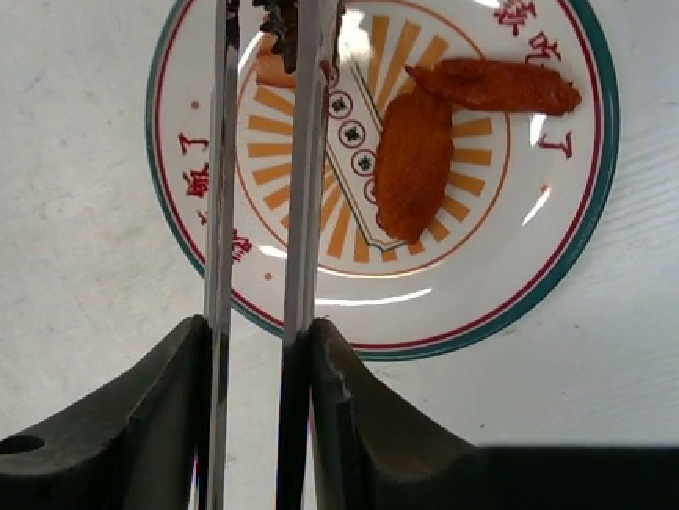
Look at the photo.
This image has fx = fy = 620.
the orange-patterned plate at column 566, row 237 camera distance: 25.9 centimeters.
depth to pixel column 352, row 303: 30.0 centimeters.
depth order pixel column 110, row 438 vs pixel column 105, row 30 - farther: Pixel column 105, row 30.
